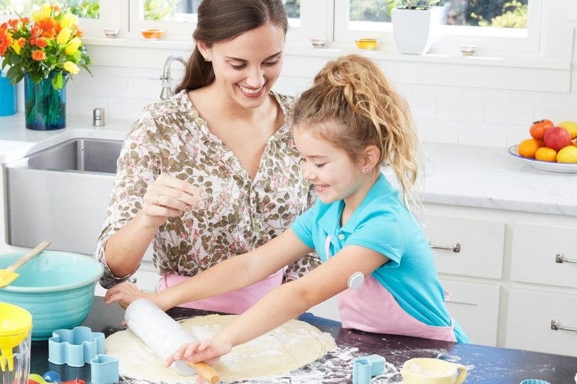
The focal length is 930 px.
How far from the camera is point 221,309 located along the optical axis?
87.4 inches

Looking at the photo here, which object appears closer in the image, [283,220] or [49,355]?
[49,355]

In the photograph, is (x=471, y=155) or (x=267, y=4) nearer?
(x=267, y=4)

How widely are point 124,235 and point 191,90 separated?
20.1 inches

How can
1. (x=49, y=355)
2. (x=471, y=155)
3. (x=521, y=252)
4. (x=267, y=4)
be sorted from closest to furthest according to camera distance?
(x=49, y=355), (x=267, y=4), (x=521, y=252), (x=471, y=155)

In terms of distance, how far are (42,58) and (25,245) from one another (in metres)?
0.70

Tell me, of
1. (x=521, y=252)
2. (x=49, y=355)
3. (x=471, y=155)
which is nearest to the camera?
(x=49, y=355)

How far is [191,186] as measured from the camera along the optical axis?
185 cm

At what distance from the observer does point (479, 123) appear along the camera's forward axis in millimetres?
3471

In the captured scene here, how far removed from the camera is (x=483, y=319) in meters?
2.91

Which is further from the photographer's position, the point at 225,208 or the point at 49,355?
the point at 225,208

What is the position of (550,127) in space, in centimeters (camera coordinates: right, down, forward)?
(86, -21, 308)

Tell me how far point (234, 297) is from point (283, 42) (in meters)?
0.62

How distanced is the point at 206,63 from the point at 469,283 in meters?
1.12

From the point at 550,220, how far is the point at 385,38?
1.13 m

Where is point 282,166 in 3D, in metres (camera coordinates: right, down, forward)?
(-0.02, -0.06, 2.34)

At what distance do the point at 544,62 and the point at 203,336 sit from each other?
77.8 inches

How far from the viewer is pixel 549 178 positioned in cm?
301

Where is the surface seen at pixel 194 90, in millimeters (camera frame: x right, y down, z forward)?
(-240, -260, 2379)

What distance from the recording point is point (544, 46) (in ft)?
11.1

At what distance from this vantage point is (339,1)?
3.60 meters

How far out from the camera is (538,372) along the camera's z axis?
5.42 feet

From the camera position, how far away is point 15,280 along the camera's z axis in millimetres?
1935
